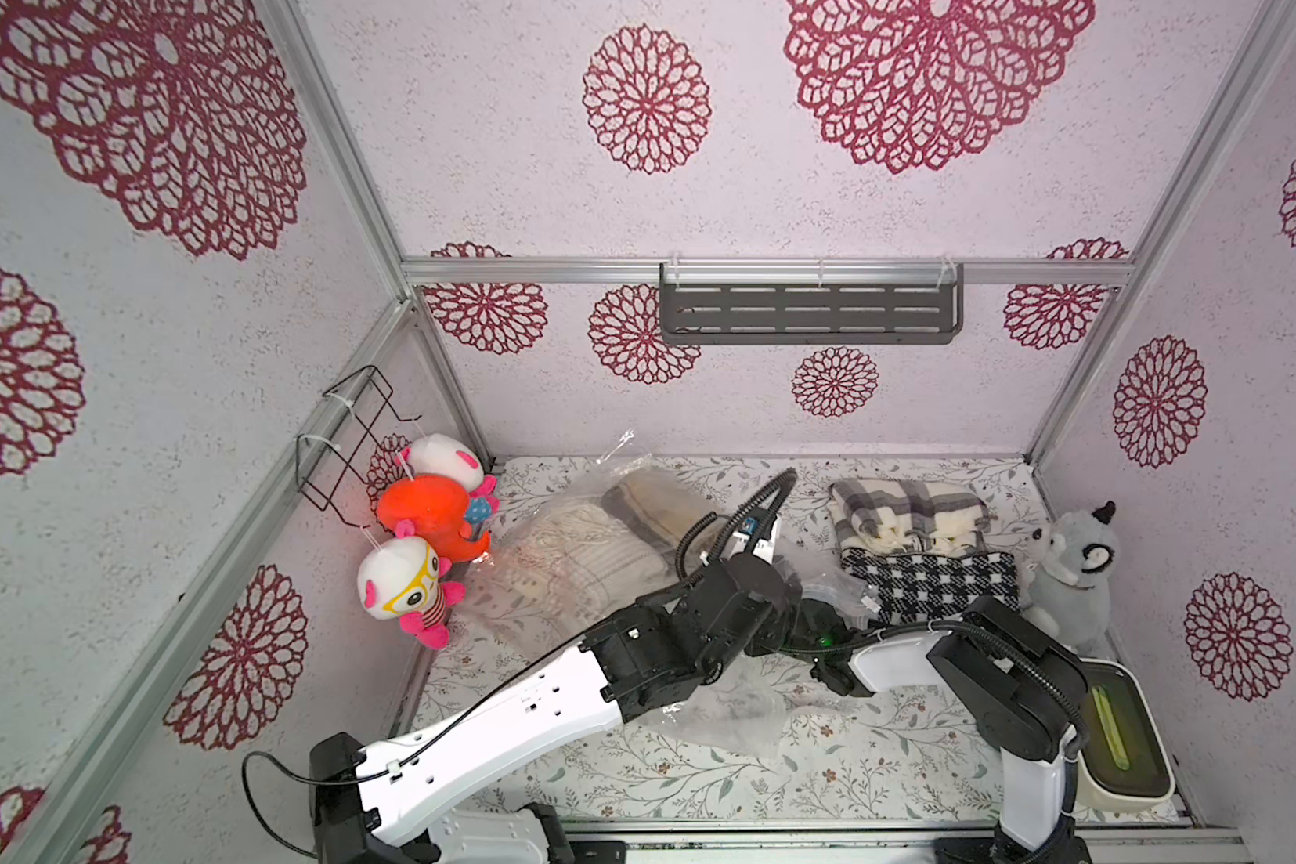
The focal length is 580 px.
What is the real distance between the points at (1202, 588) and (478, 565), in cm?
116.6
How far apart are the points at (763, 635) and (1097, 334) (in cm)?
86.6
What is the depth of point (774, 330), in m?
0.95
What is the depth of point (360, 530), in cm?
76.5
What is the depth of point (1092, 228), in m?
0.91
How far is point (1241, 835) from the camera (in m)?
0.78
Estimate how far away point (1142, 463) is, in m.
0.97
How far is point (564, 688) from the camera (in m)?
0.45
